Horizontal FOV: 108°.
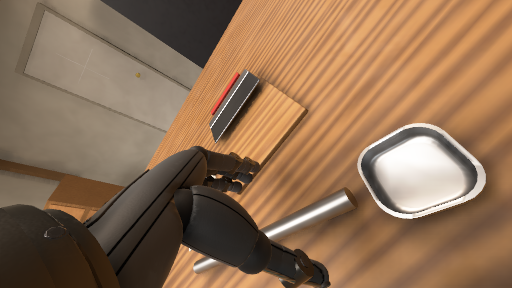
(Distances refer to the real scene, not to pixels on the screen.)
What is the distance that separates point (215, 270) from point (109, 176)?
4655 mm

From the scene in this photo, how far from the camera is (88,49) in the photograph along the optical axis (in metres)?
2.737

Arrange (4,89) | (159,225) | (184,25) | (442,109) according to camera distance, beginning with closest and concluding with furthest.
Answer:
(159,225) → (442,109) → (184,25) → (4,89)

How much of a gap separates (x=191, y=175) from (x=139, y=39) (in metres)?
3.771

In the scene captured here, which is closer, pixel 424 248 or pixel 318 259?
pixel 424 248

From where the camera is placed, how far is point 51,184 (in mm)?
3211

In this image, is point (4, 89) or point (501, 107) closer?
point (501, 107)

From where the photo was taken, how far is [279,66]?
0.304 meters

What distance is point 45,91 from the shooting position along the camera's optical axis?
2.844 m

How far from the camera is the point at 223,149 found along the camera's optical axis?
324 mm

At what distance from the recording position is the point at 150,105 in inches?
133.52

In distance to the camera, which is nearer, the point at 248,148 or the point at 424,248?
the point at 424,248

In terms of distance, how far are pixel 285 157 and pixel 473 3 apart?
0.186 m

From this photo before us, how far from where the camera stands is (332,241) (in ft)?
0.472

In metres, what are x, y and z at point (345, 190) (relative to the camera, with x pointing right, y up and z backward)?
(0.065, -0.034, -0.136)

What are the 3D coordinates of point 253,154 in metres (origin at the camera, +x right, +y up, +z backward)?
(-0.003, -0.014, -0.251)

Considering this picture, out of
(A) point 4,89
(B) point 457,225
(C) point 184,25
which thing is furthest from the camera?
(A) point 4,89

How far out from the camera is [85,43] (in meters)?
2.695

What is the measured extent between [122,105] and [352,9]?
12.757 ft

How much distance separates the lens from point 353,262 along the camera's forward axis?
129mm

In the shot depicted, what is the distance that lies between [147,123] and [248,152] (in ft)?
12.653

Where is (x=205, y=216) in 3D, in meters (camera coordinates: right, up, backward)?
(-0.020, -0.028, -0.073)

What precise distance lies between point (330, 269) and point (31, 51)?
4.141m
